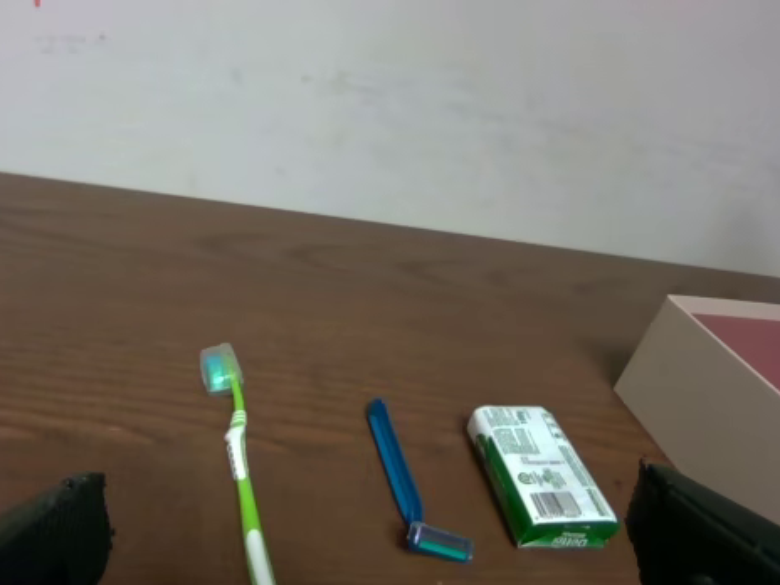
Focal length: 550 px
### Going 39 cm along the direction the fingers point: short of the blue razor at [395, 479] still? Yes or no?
No

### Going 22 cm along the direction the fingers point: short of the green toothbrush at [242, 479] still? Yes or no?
No

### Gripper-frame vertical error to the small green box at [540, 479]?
14.8 cm down

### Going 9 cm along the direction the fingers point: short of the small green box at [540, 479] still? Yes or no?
Yes

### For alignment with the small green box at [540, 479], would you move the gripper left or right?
right

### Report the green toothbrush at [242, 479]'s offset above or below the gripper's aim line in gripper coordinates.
13.6 cm down

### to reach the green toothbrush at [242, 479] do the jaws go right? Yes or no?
No

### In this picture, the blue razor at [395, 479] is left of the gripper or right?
right

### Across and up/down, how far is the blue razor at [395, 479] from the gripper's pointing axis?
2.1 cm right, 15.2 cm down

